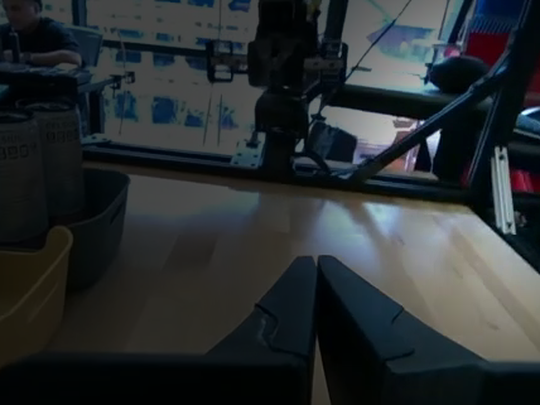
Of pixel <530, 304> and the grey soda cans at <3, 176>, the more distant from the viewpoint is pixel <530, 304>.
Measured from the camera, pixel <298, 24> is 20 inches away.
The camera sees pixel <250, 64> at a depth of 20 inches.
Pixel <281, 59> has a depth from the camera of 19 inches.
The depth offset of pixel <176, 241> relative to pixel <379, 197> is -8 inches.
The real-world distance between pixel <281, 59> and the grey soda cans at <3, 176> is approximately 13 inches.
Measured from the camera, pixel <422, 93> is 35 inches away.
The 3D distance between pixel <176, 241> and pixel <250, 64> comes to 9 inches.
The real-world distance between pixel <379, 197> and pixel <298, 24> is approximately 12 inches.
